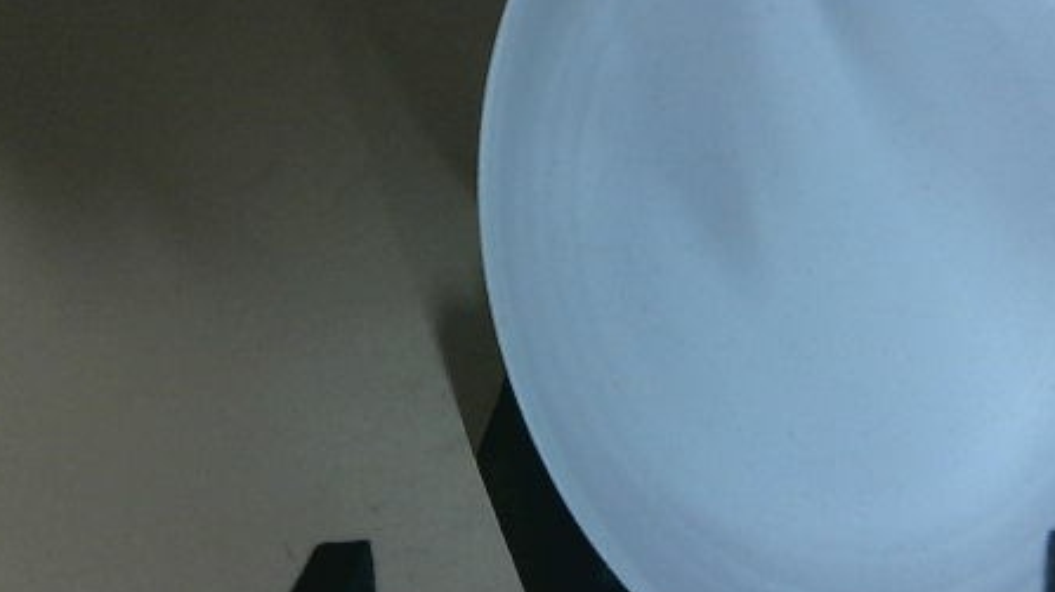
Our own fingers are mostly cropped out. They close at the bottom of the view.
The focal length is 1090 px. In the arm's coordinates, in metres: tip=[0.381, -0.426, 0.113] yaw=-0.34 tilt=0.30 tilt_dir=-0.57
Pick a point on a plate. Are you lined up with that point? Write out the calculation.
Plate: pixel (874, 185)
Spot straight below the gripper: (592, 411)
Offset right in the picture ≈ 0.078 m
Offset up in the picture ≈ 0.034 m
Picture right, in the arm's axes = (cos(yaw), sin(yaw)) = (cos(-0.34), sin(-0.34)) = (0.943, -0.333)
Picture up, in the arm's axes = (-sin(yaw), cos(yaw)) = (0.333, 0.943)
Move = offset right × picture right + offset up × picture up = 0.078 × (0.943, -0.333) + 0.034 × (0.333, 0.943) = (0.085, 0.006) m
Goal = tip + move = (0.381, -0.426) + (0.085, 0.006) = (0.466, -0.420) m
Length of the move = √(0.085² + 0.006²) = 0.085 m
Lined up (within 0.02 m)? 0.085 ≥ 0.02, so no
